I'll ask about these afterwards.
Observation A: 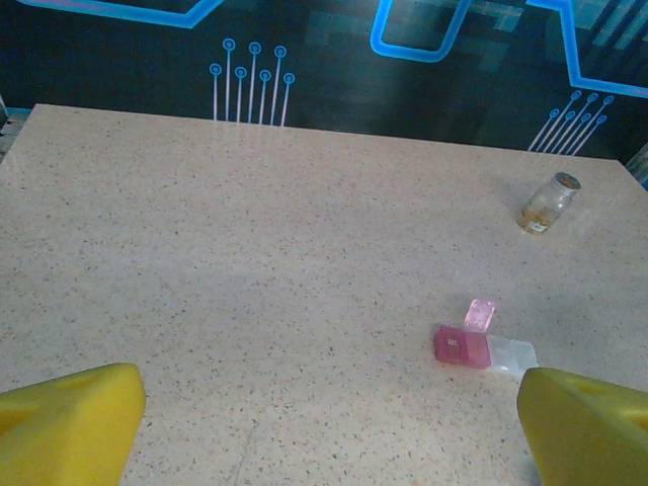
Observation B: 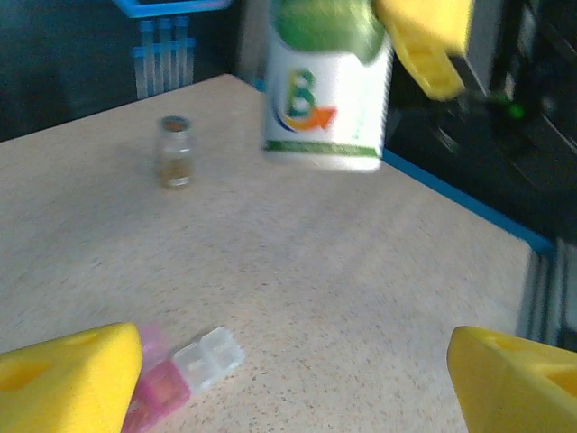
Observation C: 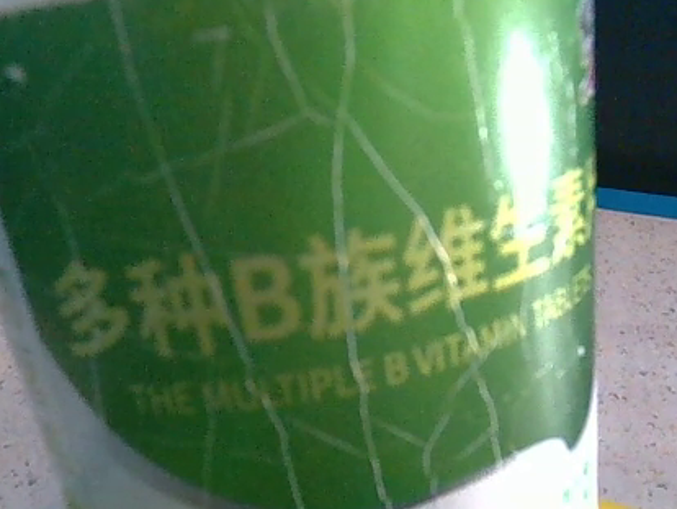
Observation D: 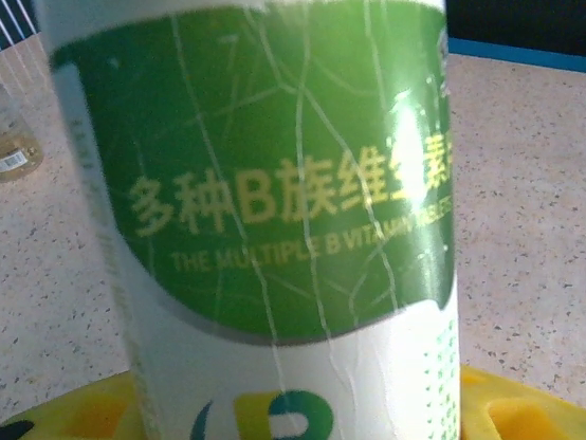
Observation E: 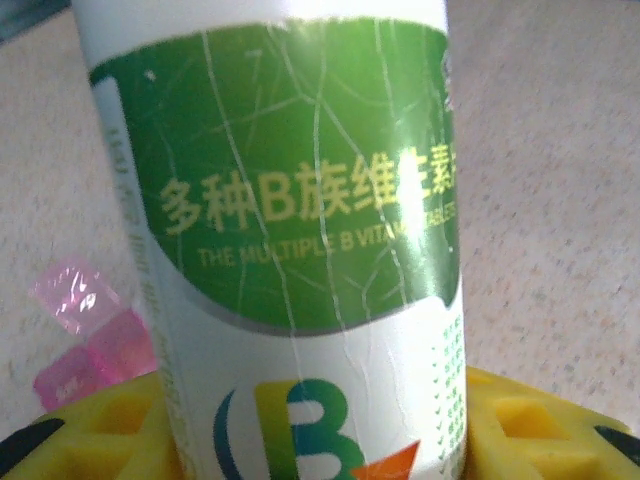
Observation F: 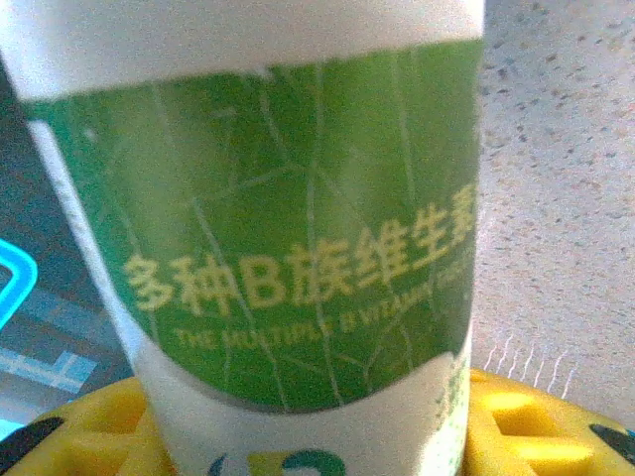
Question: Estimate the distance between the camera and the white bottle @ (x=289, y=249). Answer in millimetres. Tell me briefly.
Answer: About 41 mm from the camera.

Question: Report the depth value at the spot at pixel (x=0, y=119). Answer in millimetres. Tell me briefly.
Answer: Around 316 mm.

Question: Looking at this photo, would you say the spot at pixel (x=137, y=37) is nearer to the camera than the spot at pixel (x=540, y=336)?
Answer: yes

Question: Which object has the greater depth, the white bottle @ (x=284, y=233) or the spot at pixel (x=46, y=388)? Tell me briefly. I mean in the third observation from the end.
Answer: My answer is the spot at pixel (x=46, y=388).

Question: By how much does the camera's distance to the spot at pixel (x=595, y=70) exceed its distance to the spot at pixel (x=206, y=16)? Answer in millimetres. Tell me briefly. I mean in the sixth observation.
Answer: 59 mm farther.

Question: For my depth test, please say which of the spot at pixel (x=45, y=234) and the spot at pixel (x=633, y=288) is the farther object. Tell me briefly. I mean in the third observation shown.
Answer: The spot at pixel (x=633, y=288) is farther.

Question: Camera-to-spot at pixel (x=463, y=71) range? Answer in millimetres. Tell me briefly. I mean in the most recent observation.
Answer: Somewhere near 44 mm.

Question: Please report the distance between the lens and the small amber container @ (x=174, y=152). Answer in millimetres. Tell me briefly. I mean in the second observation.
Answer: Looks like 457 mm.

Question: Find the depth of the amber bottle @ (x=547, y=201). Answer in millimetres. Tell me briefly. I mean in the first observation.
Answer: 584 mm from the camera.

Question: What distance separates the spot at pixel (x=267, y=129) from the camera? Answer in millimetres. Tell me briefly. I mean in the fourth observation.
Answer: That's 43 mm.

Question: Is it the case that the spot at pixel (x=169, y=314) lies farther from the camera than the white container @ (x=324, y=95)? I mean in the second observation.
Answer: yes

